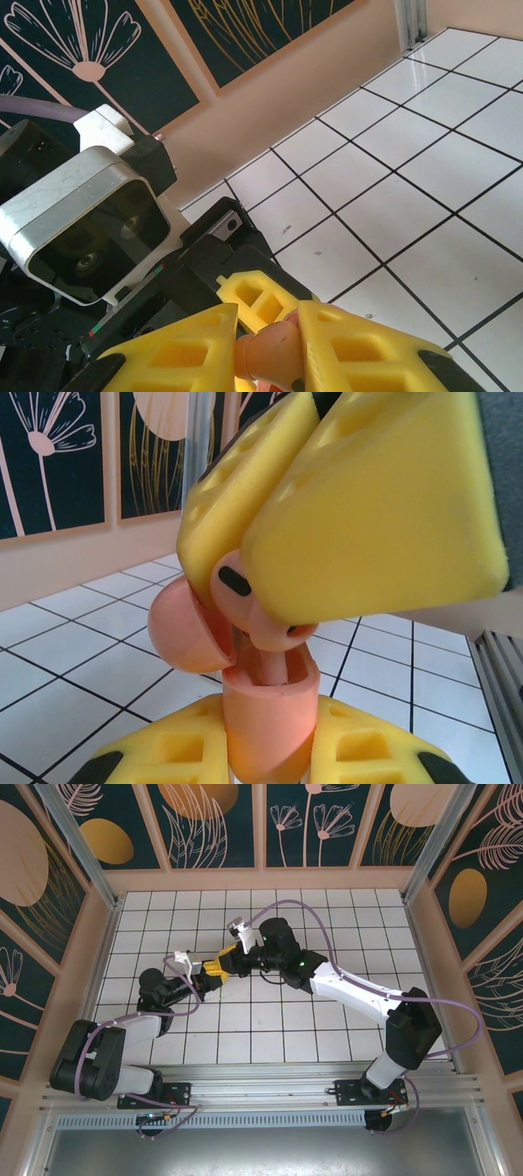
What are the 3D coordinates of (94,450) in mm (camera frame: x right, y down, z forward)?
(-296, -244, 595)

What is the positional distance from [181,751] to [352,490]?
0.059 m

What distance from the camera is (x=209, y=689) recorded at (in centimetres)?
42.0

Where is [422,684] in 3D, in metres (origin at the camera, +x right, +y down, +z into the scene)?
(0.237, 0.142, 0.495)

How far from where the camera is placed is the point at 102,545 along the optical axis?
668 mm

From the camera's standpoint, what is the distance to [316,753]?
6.2 centimetres

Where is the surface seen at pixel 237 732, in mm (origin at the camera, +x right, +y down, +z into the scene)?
(-5, 29, 67)

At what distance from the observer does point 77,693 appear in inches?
15.02

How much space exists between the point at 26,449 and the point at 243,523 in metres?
0.572

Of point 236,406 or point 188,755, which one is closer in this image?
point 188,755

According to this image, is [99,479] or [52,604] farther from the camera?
[99,479]

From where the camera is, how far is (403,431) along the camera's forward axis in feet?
0.142

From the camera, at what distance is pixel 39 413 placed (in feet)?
1.626

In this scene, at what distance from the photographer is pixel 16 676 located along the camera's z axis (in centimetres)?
39.1

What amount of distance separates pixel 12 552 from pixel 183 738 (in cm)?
57.9

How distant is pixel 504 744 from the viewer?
1.320 feet

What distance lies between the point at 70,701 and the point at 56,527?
1.086 ft

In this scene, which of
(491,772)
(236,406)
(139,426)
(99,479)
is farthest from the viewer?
(236,406)

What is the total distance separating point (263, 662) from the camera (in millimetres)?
71

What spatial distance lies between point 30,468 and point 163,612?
22.71 inches

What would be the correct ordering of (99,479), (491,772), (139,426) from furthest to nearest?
(139,426)
(99,479)
(491,772)

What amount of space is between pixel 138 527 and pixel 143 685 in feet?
1.450

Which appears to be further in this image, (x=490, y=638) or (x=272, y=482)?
(x=490, y=638)
